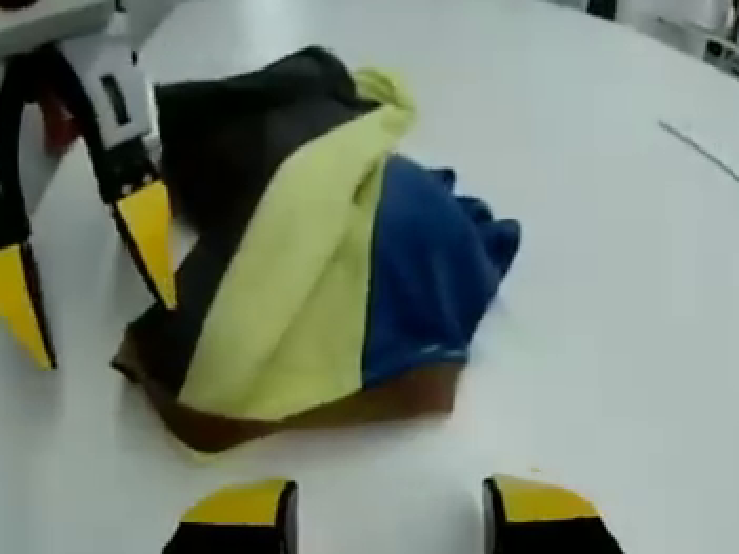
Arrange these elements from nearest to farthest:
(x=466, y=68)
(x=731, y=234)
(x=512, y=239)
1. (x=512, y=239)
2. (x=731, y=234)
3. (x=466, y=68)

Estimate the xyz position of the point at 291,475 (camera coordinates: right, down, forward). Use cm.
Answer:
(-2.5, 6.3, 13.2)

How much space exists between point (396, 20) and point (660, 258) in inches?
27.03

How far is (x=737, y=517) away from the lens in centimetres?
10.2

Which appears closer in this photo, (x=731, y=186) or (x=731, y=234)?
(x=731, y=234)

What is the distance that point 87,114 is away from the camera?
14.6 centimetres

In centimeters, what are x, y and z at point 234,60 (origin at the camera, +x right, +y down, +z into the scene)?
(-17.9, -28.6, 52.2)

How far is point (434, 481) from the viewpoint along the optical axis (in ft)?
0.425

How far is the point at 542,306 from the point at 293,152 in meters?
0.128

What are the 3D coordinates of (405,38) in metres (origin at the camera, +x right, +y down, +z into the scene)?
(0.049, -0.345, 0.582)

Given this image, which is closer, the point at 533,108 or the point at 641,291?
the point at 641,291

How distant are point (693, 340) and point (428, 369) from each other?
130mm

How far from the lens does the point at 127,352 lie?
0.471ft

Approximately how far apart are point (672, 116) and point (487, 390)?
0.440 meters

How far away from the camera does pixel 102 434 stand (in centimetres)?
14.0

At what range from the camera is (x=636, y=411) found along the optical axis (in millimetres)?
143

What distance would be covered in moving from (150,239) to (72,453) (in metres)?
0.089

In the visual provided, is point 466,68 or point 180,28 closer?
point 466,68

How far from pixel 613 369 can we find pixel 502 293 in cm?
6.0

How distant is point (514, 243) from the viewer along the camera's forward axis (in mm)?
179

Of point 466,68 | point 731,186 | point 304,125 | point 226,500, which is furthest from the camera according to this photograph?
point 466,68

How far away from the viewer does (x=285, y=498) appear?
9.6 centimetres

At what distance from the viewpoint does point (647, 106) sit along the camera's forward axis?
0.412 metres
